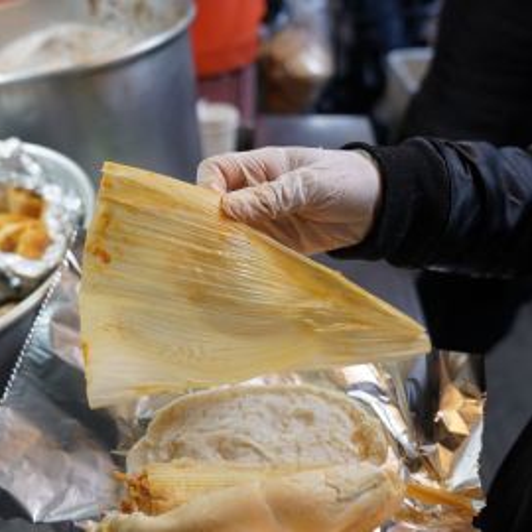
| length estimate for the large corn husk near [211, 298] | 0.204 m |
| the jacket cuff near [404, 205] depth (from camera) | 0.526 m |
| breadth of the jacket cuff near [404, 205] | 0.088 m |
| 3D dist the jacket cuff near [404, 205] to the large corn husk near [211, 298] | 0.170 m |
